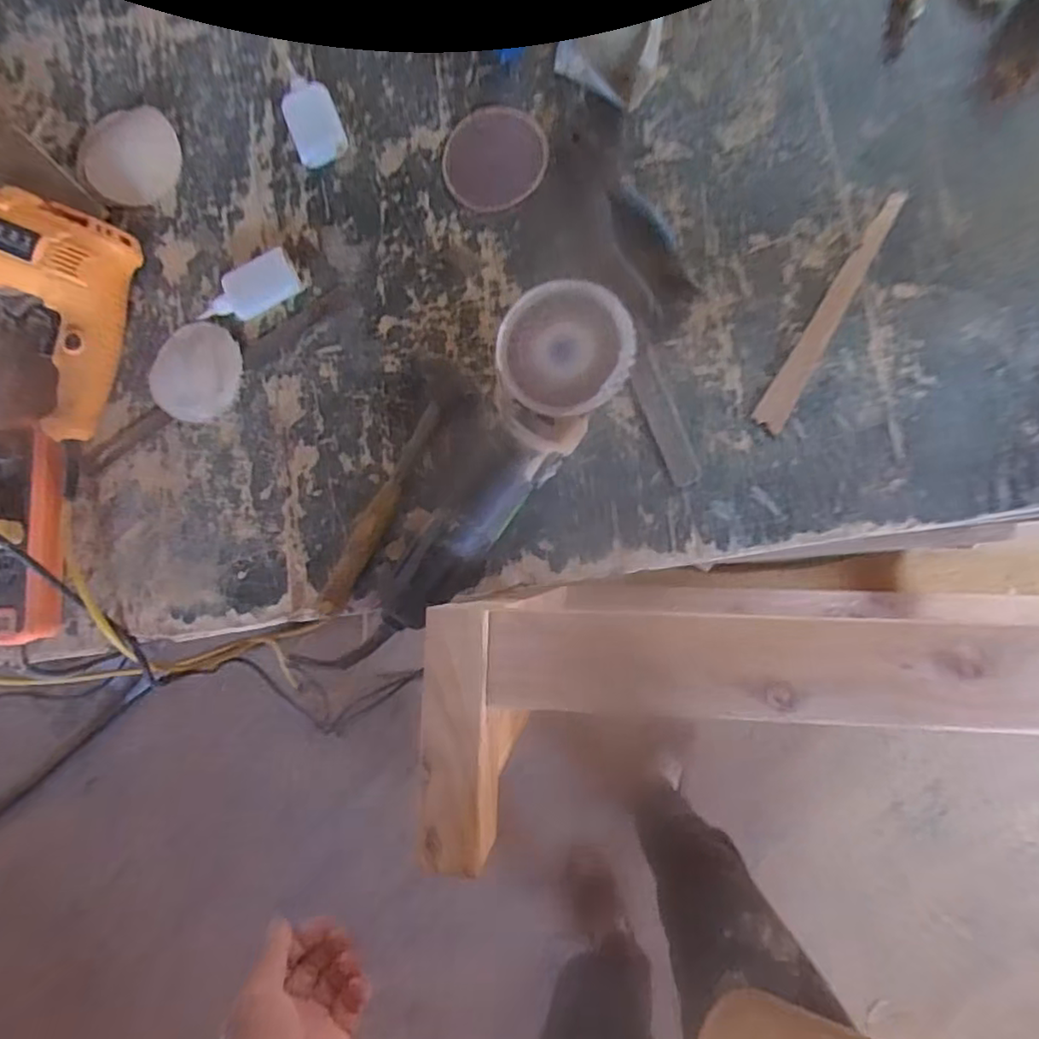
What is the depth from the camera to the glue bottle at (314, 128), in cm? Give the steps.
Opposite edges: (295, 76), (329, 164)
Actual size across the line of sight ~ 8.8 cm
Size in the image = sqrt((329 - 295)**2 + (164 - 76)**2) = 94 px
Focal length ~ 640 px
Depth = focal length * actual size / size in the image = 640 * 8.8 / 94 = 59.9 cm
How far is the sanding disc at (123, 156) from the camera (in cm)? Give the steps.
Opposite edges: (77, 156), (182, 156)
Actual size across the line of sight ~ 10.3 cm
Size in the image = 182 - 77 = 105 px
Depth = focal length * actual size / size in the image = 640 * 10.3 / 105 = 62.8 cm
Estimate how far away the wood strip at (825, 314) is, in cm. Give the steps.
Opposite edges: (904, 192), (763, 426)
Actual size across the line of sight ~ 22.3 cm
Size in the image = sqrt((904 - 763)**2 + (426 - 192)**2) = 273 px
Depth = focal length * actual size / size in the image = 640 * 22.3 / 273 = 52.3 cm
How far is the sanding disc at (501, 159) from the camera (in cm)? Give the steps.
Opposite edges: (493, 105), (493, 214)
Actual size across the line of sight ~ 9.7 cm
Size in the image = 214 - 105 = 109 px
Depth = focal length * actual size / size in the image = 640 * 9.7 / 109 = 57.0 cm
